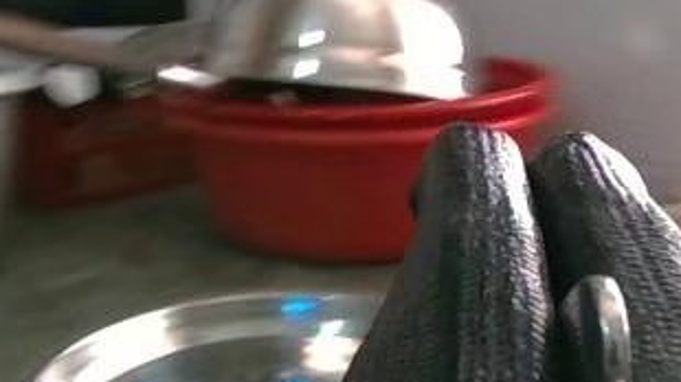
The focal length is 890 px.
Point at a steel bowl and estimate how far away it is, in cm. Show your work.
Location: (295, 27)
Endpoints: (214, 21), (465, 46)
Apparent span = √((465 − 214)² + (46 − 21)²) = 252 px
Real span ≈ 17.7 cm
Depth = focal length × real span / apparent span = 890 × 17.7 / 252 = 62.5 cm
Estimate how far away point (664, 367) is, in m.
0.06
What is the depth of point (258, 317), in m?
0.35
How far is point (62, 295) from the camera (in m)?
0.51
